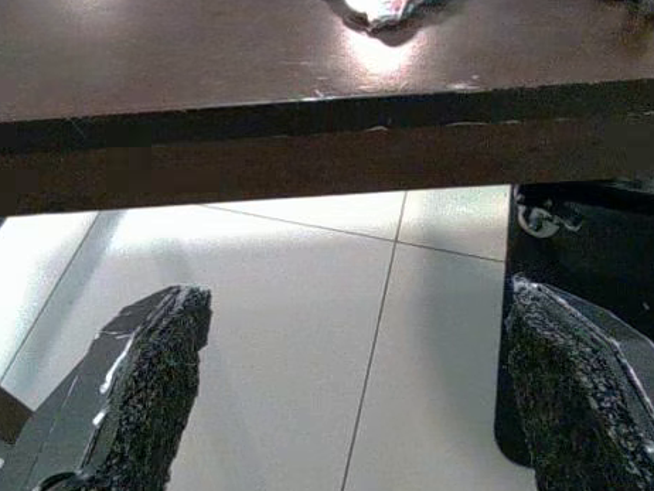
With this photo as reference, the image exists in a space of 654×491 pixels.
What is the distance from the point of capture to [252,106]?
0.211 meters

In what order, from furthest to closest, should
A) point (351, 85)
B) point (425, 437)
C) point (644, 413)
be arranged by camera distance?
point (425, 437) → point (351, 85) → point (644, 413)

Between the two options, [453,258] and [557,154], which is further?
[453,258]

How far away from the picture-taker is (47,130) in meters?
0.214

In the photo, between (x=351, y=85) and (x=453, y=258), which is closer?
(x=351, y=85)

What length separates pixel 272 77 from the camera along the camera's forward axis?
221mm

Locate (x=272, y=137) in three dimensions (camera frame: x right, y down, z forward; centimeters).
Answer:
(-2.1, -4.2, 22.0)

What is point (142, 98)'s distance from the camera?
21.6 cm

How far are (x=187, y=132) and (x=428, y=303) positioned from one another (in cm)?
81.4

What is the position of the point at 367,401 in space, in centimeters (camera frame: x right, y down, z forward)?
(6.3, 23.8, 89.7)

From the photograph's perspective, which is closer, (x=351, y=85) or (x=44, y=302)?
(x=351, y=85)

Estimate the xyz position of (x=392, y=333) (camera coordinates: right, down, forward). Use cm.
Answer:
(10.9, 14.2, 95.9)

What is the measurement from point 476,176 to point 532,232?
0.898 metres

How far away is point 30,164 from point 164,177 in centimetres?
5.4

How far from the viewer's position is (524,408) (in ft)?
0.339

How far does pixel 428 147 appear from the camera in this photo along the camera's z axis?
8.98 inches

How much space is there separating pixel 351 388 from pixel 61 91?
0.758 metres

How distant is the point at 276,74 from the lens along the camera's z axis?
0.728 ft

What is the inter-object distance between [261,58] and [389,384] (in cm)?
75.0

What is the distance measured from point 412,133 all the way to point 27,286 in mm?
1011

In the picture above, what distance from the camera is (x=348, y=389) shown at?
908mm

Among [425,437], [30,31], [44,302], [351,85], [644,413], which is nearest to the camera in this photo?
[644,413]

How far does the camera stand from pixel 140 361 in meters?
0.081
